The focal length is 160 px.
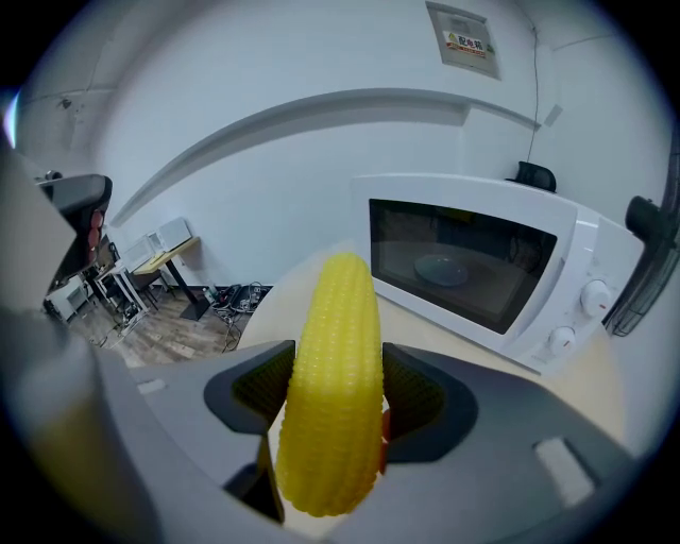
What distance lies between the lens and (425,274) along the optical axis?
0.25m

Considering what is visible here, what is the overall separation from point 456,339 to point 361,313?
27.2cm

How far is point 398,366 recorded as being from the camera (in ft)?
0.22

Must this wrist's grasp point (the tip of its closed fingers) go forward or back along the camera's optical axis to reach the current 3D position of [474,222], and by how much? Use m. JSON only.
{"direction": "forward", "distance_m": 0.052}

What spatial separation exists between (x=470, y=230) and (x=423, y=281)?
11.6 centimetres

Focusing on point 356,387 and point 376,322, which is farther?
point 376,322

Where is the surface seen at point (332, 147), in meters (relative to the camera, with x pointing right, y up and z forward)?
(-0.051, 0.756, 0.888)

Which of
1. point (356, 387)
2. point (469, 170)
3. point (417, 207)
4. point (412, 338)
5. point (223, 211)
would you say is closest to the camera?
point (356, 387)

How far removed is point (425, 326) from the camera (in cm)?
27.6

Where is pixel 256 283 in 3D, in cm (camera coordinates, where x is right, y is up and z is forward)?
(-86.2, -18.2, 154.1)

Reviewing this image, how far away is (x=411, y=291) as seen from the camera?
0.932 ft

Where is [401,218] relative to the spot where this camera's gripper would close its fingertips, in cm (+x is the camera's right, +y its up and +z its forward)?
(10.2, 12.7, 13.0)

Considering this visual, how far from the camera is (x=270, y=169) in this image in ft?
3.23

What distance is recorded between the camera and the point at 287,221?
3.906 feet

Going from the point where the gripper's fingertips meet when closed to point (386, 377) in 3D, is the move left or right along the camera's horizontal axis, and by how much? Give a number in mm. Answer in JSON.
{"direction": "right", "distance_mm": 32}

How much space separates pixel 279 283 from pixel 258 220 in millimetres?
978

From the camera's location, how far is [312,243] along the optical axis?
1.28 meters

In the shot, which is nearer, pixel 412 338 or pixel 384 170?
pixel 412 338

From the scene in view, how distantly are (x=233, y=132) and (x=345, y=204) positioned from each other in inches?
39.09

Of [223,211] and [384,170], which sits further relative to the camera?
[223,211]

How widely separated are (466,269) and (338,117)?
43.72 inches

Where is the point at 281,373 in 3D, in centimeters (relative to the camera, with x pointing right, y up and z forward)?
(-3.0, -5.5, 7.0)

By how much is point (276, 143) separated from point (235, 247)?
97.9 cm

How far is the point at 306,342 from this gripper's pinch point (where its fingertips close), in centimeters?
3.4

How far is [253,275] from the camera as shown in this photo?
5.016 feet

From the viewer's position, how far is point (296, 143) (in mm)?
886

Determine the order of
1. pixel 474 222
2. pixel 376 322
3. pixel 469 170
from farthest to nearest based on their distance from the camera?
pixel 469 170
pixel 474 222
pixel 376 322
